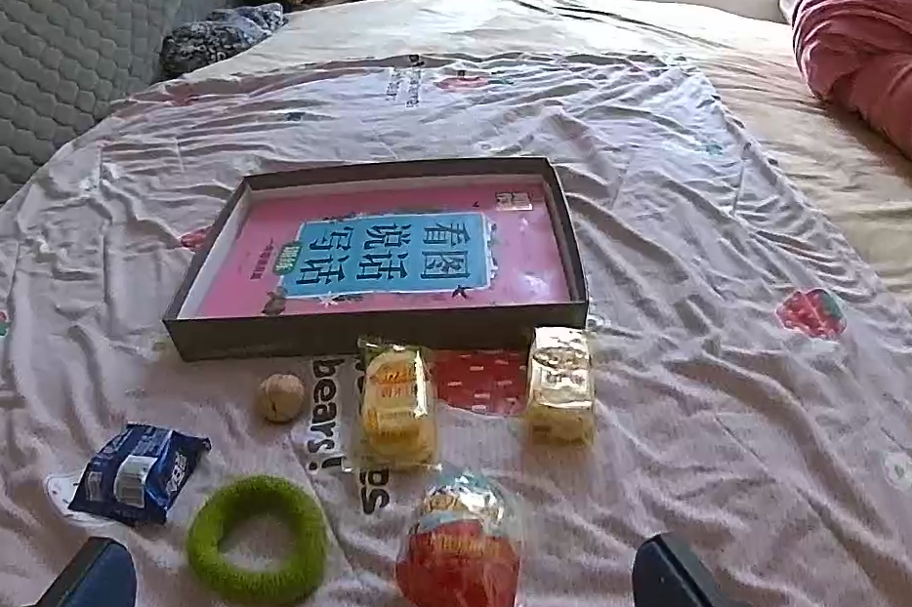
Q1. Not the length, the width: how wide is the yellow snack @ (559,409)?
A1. Around 3.8 centimeters

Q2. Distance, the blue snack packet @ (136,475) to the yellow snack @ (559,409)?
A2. Around 24.2 centimeters

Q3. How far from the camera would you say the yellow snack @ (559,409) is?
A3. Around 31.8 centimeters

